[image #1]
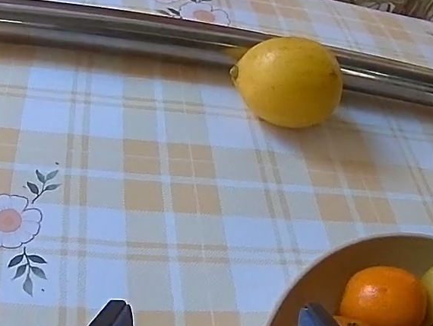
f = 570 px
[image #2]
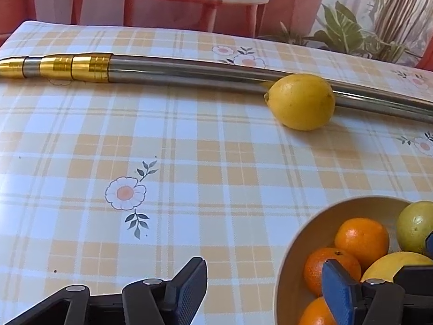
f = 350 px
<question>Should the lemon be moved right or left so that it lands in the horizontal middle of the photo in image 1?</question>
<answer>left</answer>
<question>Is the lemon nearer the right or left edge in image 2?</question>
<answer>right</answer>
